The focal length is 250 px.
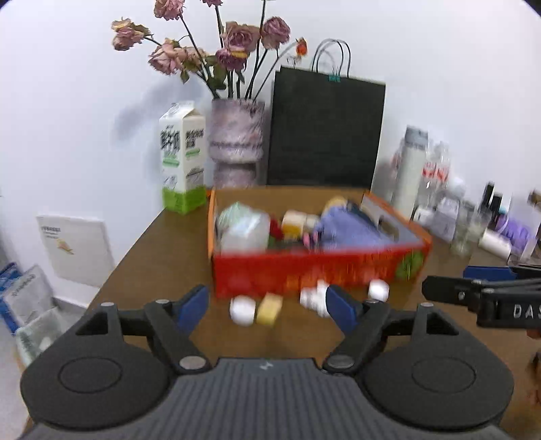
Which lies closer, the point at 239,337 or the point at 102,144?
the point at 239,337

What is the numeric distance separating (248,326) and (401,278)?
243mm

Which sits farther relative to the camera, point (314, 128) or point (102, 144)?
point (102, 144)

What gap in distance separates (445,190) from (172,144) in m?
0.760

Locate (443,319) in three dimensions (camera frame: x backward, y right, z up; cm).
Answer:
(-7.3, 6.6, -3.5)

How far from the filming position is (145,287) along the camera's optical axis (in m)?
0.309

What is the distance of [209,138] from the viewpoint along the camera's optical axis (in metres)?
0.555

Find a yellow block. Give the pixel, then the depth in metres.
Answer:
[269, 309], 0.282 metres

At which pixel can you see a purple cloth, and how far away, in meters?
[352, 230], 0.377 meters

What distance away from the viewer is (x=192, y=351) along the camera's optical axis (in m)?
0.064

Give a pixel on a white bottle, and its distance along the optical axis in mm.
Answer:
[313,300], 295 mm

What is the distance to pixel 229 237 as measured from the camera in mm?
327

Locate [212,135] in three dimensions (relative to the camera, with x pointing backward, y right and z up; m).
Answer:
(-0.541, -0.126, 0.206)

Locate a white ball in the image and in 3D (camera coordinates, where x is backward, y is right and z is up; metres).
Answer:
(242, 310), at (-0.274, -0.029, -0.095)

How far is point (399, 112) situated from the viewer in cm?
59.3

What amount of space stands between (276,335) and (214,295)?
96mm

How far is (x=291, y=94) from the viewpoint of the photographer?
0.501m

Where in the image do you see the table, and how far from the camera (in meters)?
[159,250], 0.388 meters

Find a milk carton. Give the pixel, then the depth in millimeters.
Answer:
(183,157), 459 millimeters

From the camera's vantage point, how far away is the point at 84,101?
1.890ft

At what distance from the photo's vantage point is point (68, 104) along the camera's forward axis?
0.572 meters

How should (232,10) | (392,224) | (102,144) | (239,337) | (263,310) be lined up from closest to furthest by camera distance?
(239,337) < (263,310) < (392,224) < (232,10) < (102,144)

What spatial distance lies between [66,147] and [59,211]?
27.2cm
